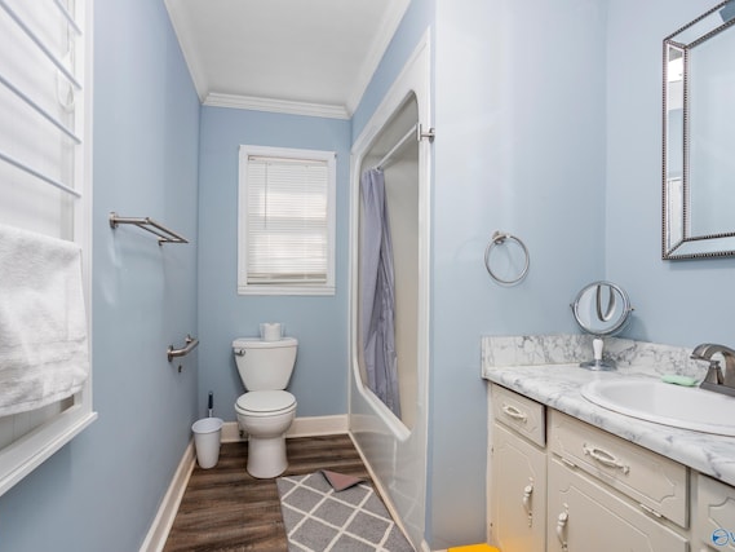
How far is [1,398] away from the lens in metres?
0.62

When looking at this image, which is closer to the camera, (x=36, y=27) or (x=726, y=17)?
(x=36, y=27)

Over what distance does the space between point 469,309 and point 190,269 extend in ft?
5.92

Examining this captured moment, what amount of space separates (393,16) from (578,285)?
1.55 m

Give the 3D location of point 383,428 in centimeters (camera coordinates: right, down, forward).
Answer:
(8, 82, 206)

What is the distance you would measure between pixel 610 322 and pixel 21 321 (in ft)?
5.87

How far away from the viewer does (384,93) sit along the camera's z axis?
2.11 metres

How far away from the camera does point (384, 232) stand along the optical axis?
96.4 inches

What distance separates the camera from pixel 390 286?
7.86 ft

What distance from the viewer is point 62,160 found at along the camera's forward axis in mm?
909

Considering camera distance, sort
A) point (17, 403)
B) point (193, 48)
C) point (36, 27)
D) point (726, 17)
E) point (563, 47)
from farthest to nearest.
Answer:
point (193, 48)
point (563, 47)
point (726, 17)
point (36, 27)
point (17, 403)

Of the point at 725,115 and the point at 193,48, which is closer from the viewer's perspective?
the point at 725,115

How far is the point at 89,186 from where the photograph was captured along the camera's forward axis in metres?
0.99

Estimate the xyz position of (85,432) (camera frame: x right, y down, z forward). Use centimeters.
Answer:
(-75, 42, 101)

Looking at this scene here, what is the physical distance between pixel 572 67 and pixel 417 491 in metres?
1.88

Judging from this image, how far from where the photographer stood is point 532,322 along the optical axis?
61.8 inches

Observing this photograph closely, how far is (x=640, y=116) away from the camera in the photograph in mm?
1512

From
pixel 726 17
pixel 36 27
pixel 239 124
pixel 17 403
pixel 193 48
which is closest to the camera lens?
pixel 17 403

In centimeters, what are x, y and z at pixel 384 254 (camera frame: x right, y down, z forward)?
(11, -14, 244)

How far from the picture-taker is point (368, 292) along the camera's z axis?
2.47m

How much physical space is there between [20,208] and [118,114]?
58 centimetres

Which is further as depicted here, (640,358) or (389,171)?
(389,171)

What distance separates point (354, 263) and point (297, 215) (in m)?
0.56
